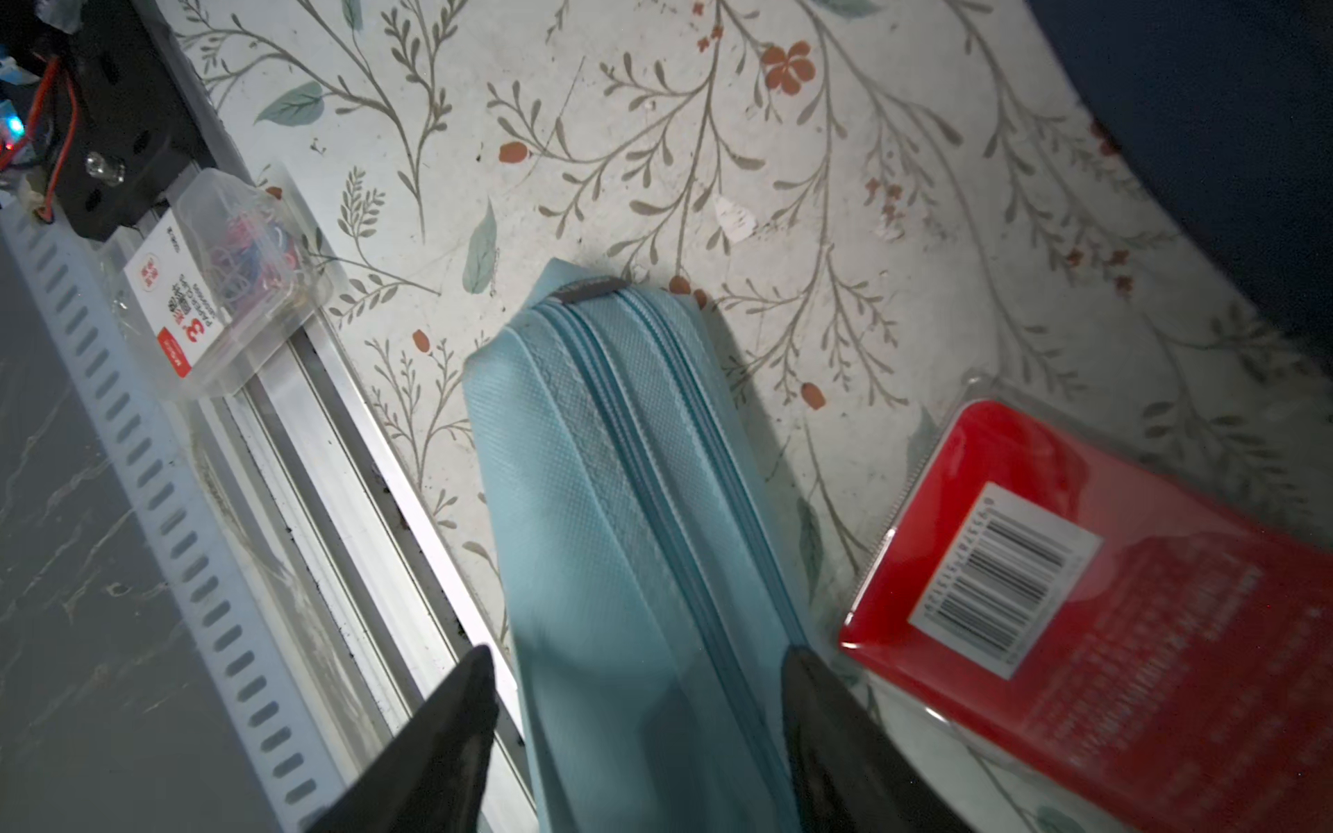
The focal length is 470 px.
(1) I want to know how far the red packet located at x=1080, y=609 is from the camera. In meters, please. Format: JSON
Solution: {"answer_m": 0.117}
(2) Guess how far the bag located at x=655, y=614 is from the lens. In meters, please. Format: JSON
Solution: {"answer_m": 0.097}
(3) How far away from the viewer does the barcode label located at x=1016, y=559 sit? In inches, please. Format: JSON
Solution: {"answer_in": 4.8}
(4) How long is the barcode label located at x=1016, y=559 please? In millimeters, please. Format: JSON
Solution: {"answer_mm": 42}
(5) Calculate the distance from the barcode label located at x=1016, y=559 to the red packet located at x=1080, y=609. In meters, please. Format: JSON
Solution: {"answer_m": 0.017}
